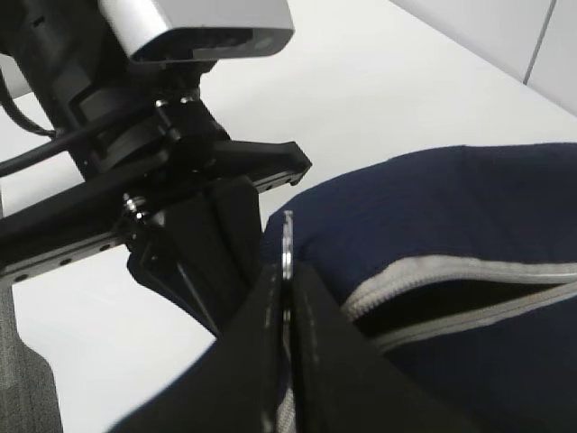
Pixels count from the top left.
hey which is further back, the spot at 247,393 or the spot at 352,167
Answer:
the spot at 352,167
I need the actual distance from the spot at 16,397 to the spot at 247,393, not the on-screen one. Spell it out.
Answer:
one hundred forty-one centimetres
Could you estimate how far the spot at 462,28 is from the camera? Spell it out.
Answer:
sixty-three centimetres
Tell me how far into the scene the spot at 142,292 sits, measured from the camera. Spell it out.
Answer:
forty-four centimetres
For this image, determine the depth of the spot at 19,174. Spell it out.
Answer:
fifty-seven centimetres
